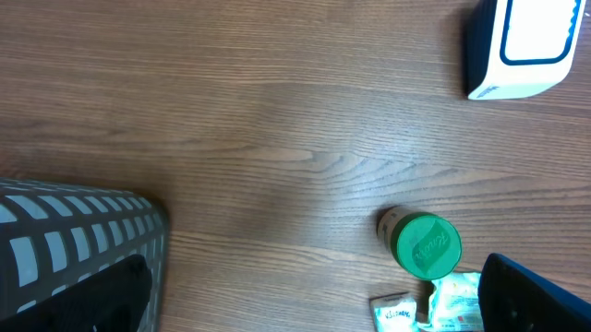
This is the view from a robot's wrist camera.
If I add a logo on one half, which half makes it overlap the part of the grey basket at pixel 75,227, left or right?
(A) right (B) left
B
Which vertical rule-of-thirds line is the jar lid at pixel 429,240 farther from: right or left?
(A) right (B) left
B
